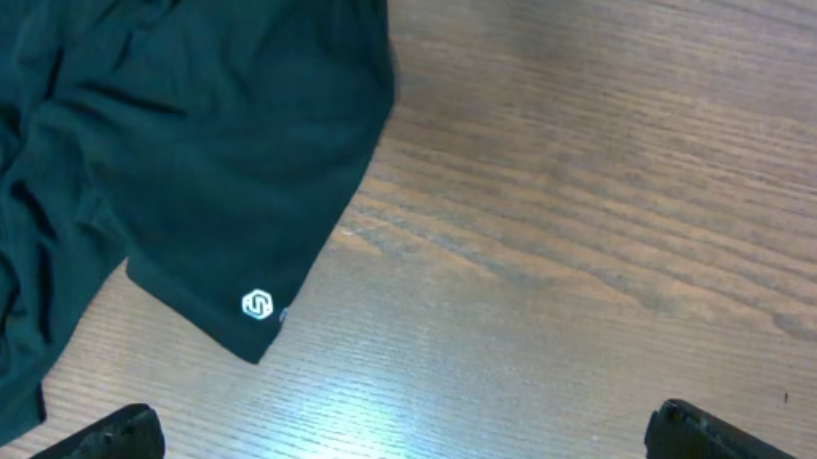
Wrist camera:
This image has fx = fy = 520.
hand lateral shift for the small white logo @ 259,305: Left by 9 cm.
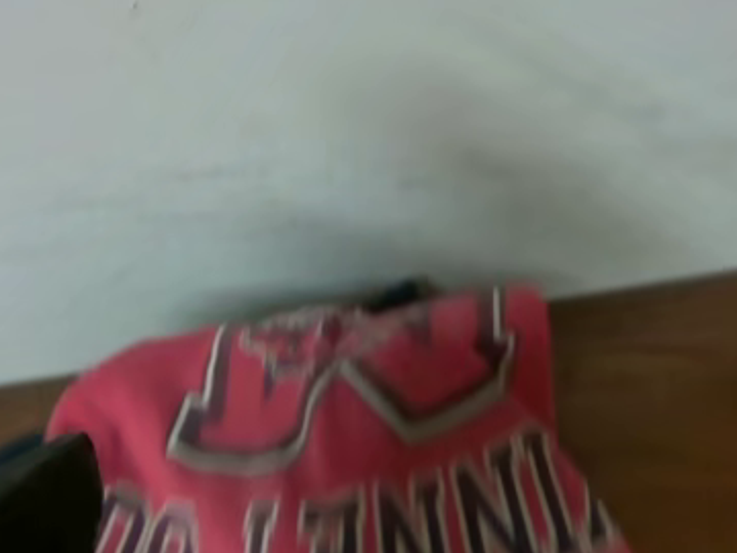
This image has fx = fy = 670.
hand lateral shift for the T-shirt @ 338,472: Left by 3 cm.
